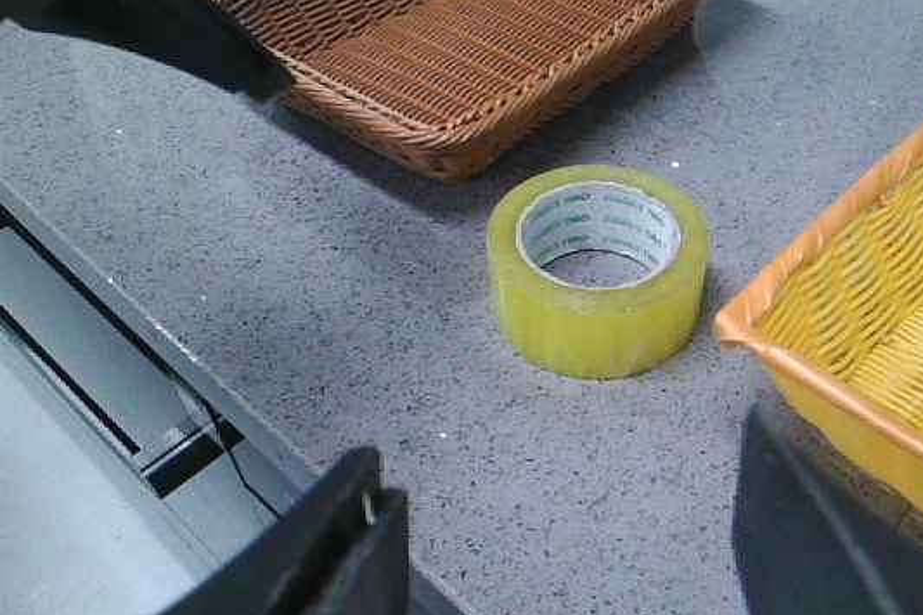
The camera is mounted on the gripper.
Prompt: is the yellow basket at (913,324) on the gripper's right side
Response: yes

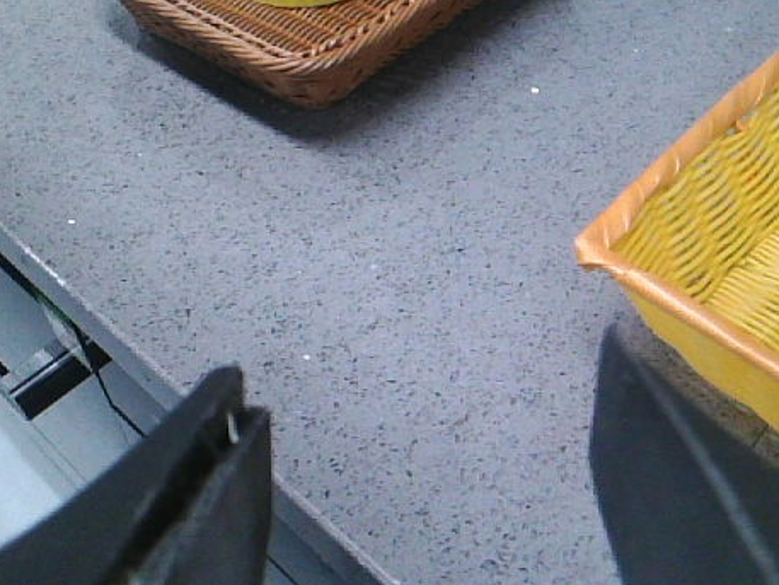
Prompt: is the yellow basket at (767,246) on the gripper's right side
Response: yes

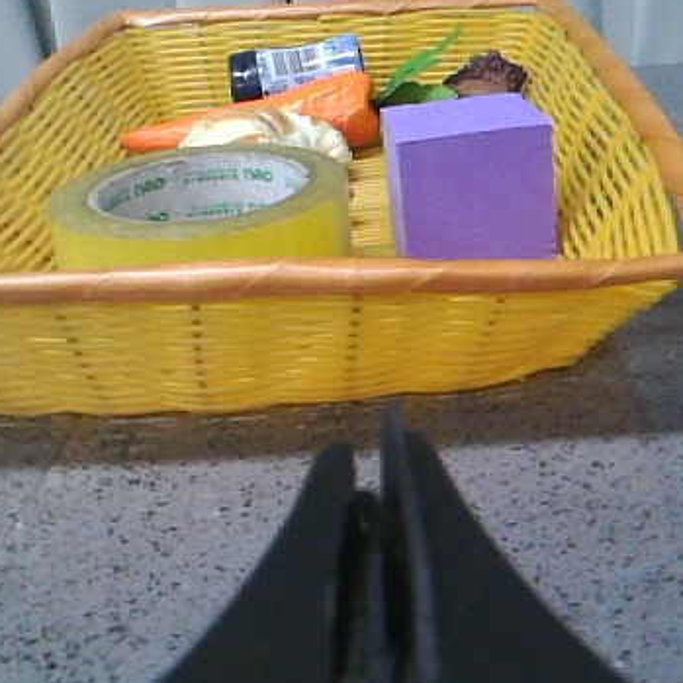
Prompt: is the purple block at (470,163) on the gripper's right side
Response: yes

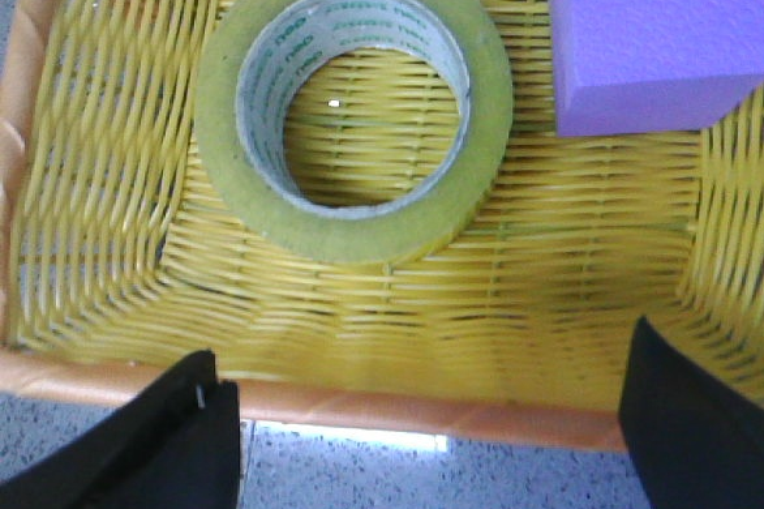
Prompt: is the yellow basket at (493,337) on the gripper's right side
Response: yes

